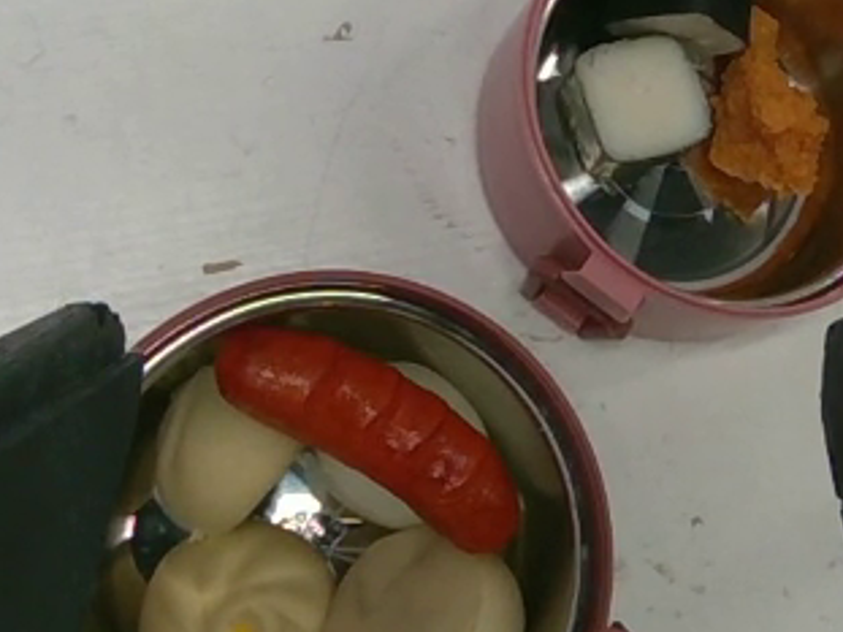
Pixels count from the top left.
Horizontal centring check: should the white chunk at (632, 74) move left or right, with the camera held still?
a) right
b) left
b

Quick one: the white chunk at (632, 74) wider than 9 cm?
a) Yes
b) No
b

